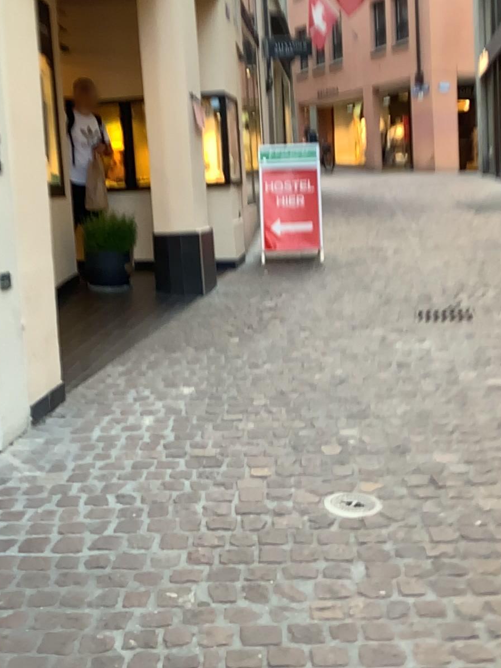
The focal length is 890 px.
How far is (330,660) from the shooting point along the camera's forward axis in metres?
2.26

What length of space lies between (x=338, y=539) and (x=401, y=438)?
0.96 metres

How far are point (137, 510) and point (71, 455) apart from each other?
0.66 meters

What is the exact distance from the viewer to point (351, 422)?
3.99 meters

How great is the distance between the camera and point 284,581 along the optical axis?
265 cm

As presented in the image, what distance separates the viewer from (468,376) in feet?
15.0

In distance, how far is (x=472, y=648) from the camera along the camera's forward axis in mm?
2301

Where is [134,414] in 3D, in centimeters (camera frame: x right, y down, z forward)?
(-55, 37, 421)

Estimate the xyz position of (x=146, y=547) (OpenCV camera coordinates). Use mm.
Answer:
(-329, 674, 2876)

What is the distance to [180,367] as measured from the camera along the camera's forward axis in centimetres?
491

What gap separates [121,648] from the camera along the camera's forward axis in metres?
2.33

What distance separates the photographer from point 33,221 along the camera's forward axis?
13.5ft

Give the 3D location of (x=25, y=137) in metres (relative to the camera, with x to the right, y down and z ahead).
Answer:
(-1.04, -0.90, 4.03)

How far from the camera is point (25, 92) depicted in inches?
158
